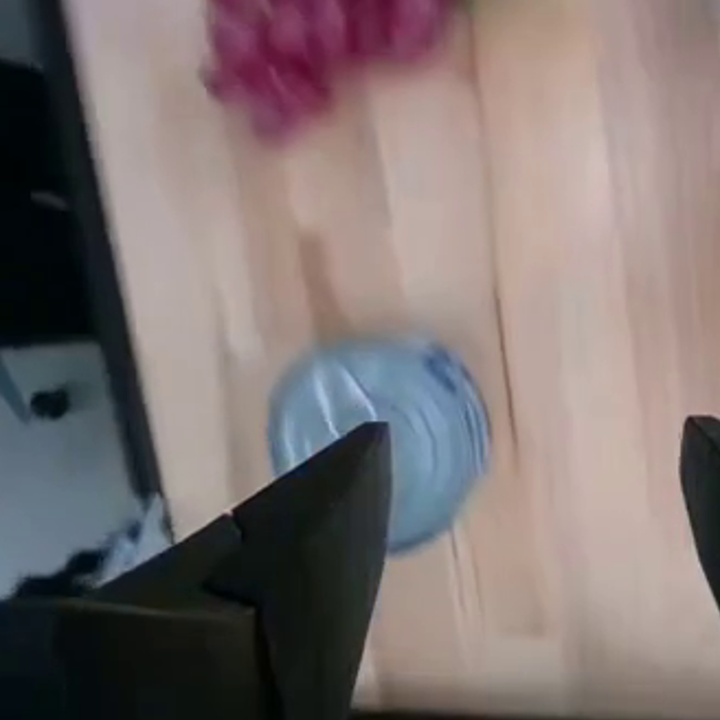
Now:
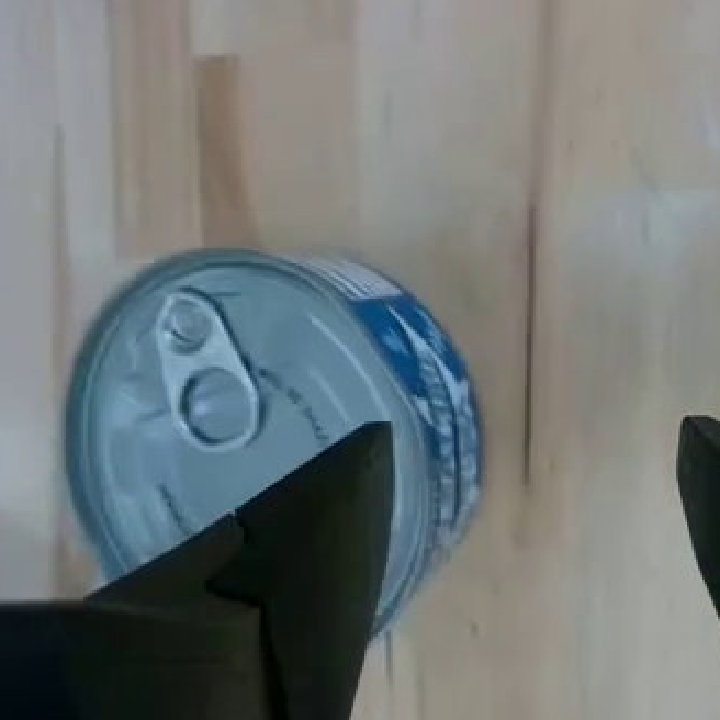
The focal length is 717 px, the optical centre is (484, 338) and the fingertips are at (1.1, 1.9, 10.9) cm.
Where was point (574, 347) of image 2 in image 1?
[528, 359]
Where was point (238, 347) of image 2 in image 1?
[362, 389]
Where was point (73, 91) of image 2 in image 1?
[223, 259]
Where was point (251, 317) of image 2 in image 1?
[366, 372]
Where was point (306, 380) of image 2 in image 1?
[400, 401]
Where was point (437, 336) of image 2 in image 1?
[457, 364]
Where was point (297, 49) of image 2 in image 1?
[357, 224]
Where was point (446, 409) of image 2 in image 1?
[468, 401]
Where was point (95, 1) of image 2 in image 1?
[232, 218]
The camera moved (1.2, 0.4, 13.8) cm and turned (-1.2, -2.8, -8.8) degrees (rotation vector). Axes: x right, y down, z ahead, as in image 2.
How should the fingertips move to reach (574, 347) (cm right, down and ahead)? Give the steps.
Same point in image 1: (528, 359)
Lens distortion: small
With the camera's turn undone = (528, 359) rotated by (1.2, 2.8, 8.8) degrees = (561, 353)
Parallax in x = 561 - 574 = -13 px
Pixels from centre = 561 - 484 = 77 px
Depth = (focal length * move right - pixels from centre * move ahead) / parallax = (717 * 1.2 - 77 * 13.8) / (-13) = (860.4 - 1062.6) / (-13) = -202.2 / (-13) = 15.6 cm
Right of the camera = (x - centre x) * depth / focal length = (574 - 484) * 15.6 / 717 = 2.0 cm
Down from the camera = (y - centre y) * depth / focal length = (347 - 338) * 15.6 / 717 = 0.2 cm
From the fingertips = (right, down, depth) - fingertips = (2.0, 0.2, 15.6) - (1.1, 1.9, 10.9) = (0.9, -1.7, 4.7) cm
If I closed now, would that point be between the fingertips? no
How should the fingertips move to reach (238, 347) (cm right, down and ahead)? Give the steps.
Same point in image 1: (362, 389)
Lens distortion: small
With the camera's turn undone = (362, 389) rotated by (1.2, 2.8, 8.8) degrees = (393, 357)
Parallax in x = 393 - 238 = 155 px
Pixels from centre = 393 - 484 = -91 px
Depth = (focal length * move right - pixels from centre * move ahead) / parallax = (717 * 1.2 - (-91) * 13.8) / 155 = (860.4 - (-1255.8)) / 155 = 2116.2 / 155 = 13.7 cm
Right of the camera = (x - centre x) * depth / focal length = (238 - 484) * 13.7 / 717 = -4.7 cm
Down from the camera = (y - centre y) * depth / focal length = (347 - 338) * 13.7 / 717 = 0.2 cm
From the fingertips = (right, down, depth) - fingertips = (-4.7, 0.2, 13.7) - (1.1, 1.9, 10.9) = (-5.8, -1.7, 2.8) cm
If I closed now, would that point be between the fingertips? no
